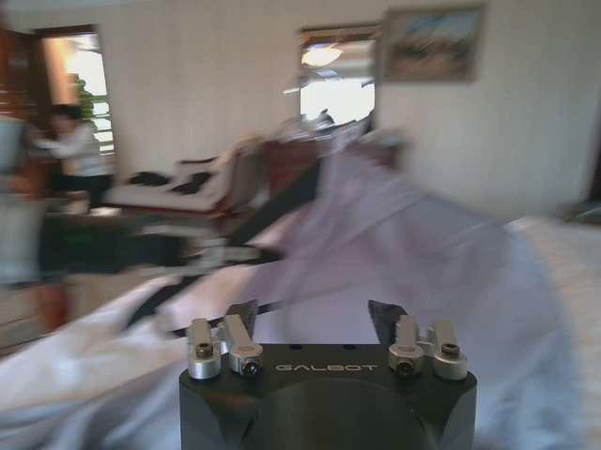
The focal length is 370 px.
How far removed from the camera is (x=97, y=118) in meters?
4.38

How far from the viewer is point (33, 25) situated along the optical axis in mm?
4313

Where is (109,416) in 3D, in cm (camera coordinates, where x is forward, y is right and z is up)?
(56.0, -28.6, -29.1)

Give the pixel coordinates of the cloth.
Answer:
[413,244]

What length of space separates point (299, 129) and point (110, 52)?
2529 mm

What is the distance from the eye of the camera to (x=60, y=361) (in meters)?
0.66

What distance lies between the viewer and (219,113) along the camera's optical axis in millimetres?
3929

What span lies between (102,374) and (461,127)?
3.42 m

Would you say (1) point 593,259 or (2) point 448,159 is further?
(2) point 448,159

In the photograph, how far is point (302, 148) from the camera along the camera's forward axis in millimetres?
3250

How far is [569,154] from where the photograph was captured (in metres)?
3.10

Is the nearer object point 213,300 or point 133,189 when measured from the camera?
point 213,300

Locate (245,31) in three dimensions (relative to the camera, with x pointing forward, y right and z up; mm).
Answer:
(3621, -496, 1949)

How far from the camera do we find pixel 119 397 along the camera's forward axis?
0.59 meters

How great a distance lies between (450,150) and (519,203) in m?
0.79

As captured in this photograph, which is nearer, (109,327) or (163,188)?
(109,327)

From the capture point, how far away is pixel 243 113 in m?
3.85

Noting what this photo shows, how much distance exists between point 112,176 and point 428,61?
10.806 ft
